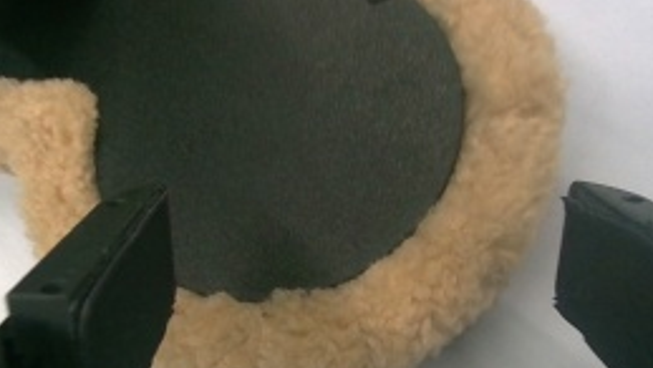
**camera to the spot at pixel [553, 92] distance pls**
11.9 centimeters

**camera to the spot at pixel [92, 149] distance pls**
13.3 centimeters

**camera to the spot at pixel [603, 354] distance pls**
8.2 centimeters

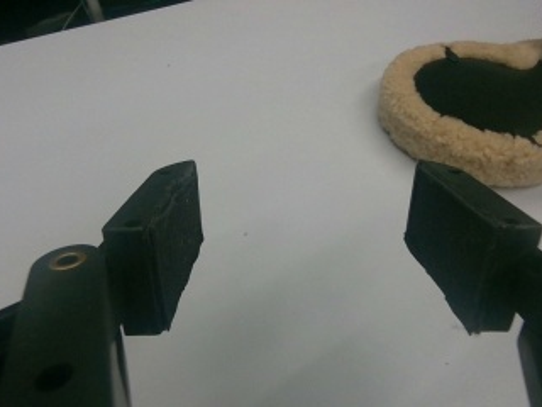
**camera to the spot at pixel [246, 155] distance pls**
23.1 centimeters

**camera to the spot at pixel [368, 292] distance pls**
17.0 centimeters

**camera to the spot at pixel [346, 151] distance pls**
23.5 centimeters

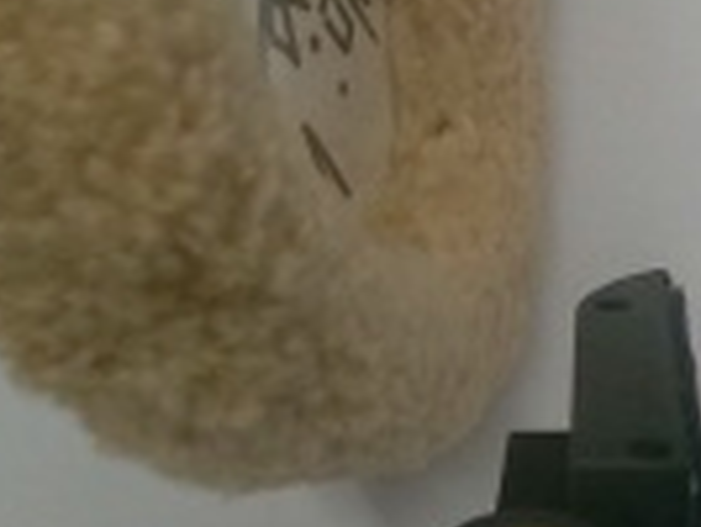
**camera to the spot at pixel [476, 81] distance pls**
19.7 centimeters

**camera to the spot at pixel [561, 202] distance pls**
19.0 centimeters

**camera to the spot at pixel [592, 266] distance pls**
18.2 centimeters

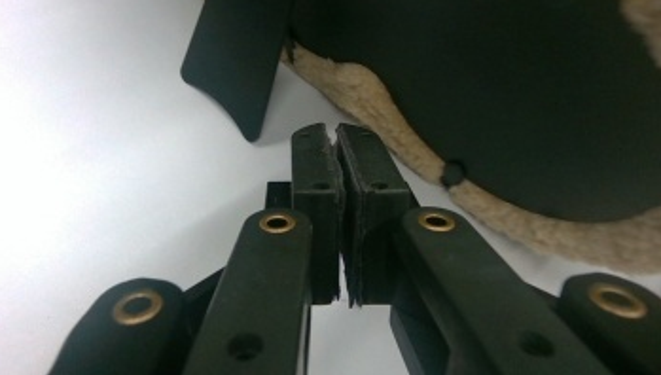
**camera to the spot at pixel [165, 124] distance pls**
16.6 centimeters

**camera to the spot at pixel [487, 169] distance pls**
15.4 centimeters

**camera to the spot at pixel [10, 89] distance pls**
16.0 centimeters

